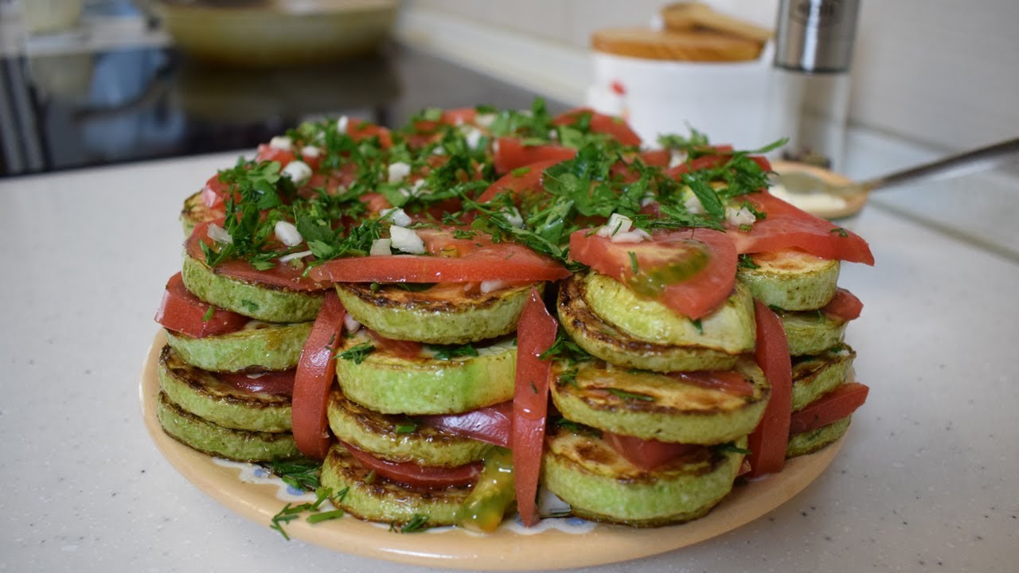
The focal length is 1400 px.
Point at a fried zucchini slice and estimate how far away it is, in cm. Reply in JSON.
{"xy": [658, 403], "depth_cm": 36.1}
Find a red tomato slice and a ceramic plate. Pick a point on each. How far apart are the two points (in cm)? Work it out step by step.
Red tomato slice: at (444, 267), depth ≈ 38.9 cm
Ceramic plate: at (466, 544), depth ≈ 37.0 cm
Gap in the image plane ≈ 7.4 cm
Depth gap = 38.9 - 37.0 = 1.9 cm
Total distance = √(gap in the image plane² + depth gap²) = √(7.4² + 1.9²) = 7.6 cm
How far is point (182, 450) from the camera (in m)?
0.41
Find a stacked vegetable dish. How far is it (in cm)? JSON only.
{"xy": [508, 320], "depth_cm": 39.2}
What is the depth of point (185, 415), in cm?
41.3
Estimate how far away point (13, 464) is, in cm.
45.4
